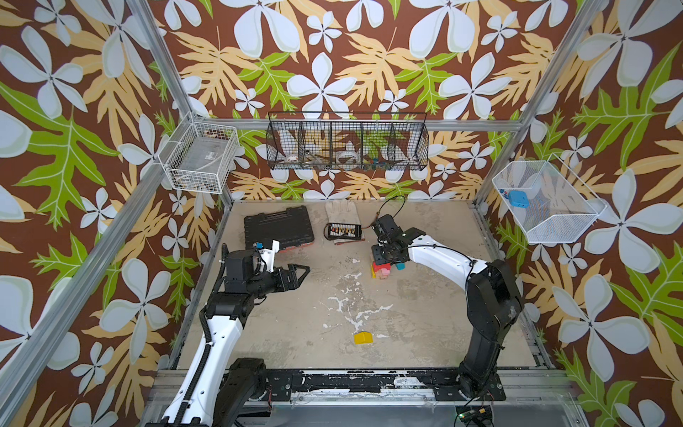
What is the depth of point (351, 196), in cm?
126.0
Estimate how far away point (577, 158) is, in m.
0.734
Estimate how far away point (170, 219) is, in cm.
83.4
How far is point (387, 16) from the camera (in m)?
0.710
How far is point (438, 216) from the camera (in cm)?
116.8
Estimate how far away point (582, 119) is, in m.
0.723
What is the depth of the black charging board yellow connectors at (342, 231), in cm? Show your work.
True span ≈ 15.7 cm
Edges: (323, 231), (361, 231)
Span in the image = 361 - 323 = 38 px
Focal length ≈ 260 px
Depth = focal length * true span / span in the image = 260 * 15.7 / 38 = 107.4 cm
